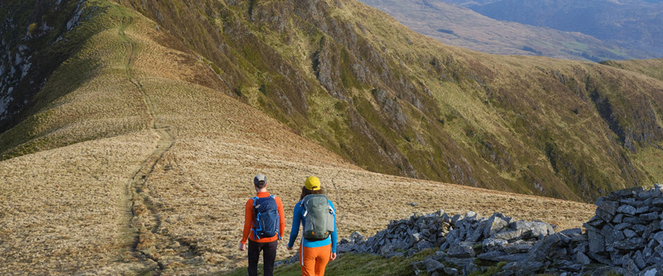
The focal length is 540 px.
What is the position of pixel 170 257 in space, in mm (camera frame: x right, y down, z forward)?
(-7330, 5415, 23681)

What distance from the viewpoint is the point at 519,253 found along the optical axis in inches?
687

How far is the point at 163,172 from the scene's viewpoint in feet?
125

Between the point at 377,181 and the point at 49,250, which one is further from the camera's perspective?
the point at 377,181

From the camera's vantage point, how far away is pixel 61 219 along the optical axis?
28926 mm

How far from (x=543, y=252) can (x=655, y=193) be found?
326 cm

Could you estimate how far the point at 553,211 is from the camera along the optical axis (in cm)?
3492

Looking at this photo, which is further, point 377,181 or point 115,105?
point 115,105

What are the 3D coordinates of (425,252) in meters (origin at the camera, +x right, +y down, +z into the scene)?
(3.22, 4.05, 19.45)

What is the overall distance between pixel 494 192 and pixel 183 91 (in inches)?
1442

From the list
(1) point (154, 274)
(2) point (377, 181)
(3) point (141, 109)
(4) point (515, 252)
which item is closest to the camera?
(4) point (515, 252)

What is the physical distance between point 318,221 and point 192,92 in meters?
52.9

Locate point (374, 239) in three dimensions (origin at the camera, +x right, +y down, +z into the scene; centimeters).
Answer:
(181, 449, 2413)

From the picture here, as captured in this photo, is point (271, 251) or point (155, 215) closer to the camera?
point (271, 251)

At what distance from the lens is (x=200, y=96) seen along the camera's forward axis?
62.1m

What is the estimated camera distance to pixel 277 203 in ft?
46.2

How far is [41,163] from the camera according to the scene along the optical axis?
37.8m

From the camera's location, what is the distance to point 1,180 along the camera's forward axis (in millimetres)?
34513

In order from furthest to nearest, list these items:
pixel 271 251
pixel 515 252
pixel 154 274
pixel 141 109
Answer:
pixel 141 109 > pixel 154 274 > pixel 515 252 > pixel 271 251

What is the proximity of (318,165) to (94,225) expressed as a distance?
897 inches

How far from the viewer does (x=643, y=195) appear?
52.1 ft

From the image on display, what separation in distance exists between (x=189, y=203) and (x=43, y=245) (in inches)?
361

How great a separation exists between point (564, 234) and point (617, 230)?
1.56 meters
